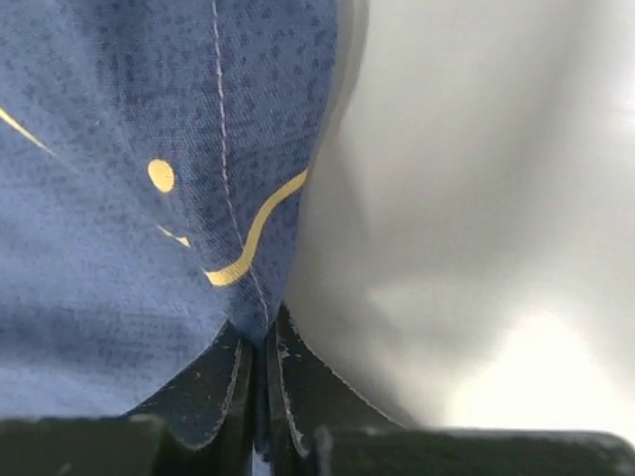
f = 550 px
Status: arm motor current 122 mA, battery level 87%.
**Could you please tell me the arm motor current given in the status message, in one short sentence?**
The arm motor current is 122 mA.

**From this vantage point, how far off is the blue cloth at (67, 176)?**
0.137 m

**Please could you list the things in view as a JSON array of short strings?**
["blue cloth with yellow markings", "dark gripper fingers", "pale smooth surface"]

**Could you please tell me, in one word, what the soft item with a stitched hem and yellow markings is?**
Cloth

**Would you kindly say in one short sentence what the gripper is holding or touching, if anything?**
The gripper is pinching the edge of a blue cloth with yellow markings.

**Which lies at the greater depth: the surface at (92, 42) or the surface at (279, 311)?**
The surface at (279, 311)

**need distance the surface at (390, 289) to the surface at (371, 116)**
0.044 m

